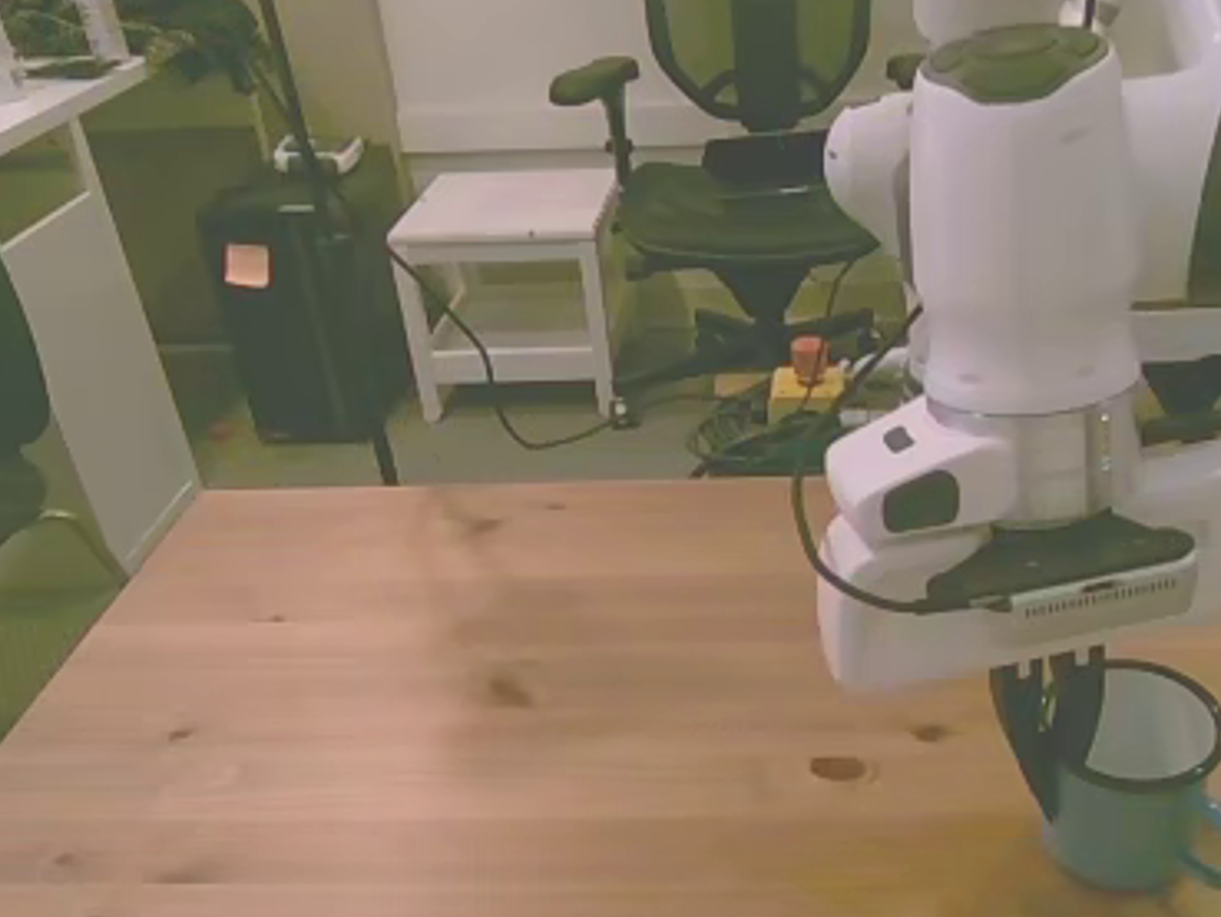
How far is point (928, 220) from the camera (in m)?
0.49
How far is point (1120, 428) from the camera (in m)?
0.52
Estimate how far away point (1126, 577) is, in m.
0.57
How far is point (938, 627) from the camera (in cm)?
56.3
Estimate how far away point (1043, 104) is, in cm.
45.7
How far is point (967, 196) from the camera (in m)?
0.47
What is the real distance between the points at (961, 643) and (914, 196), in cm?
19.0
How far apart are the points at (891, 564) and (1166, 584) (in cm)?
12.7
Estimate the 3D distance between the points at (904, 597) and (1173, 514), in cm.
12.0
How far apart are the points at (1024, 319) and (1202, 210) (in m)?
0.11
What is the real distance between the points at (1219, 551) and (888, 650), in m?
0.15
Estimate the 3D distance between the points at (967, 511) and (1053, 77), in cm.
16.4
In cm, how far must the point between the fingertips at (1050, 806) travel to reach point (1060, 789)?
1.8
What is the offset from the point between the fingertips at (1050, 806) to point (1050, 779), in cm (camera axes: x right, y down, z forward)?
-0.4, -1.6, -2.1
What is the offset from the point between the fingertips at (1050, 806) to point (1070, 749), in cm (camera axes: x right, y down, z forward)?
0.4, -3.1, -2.6
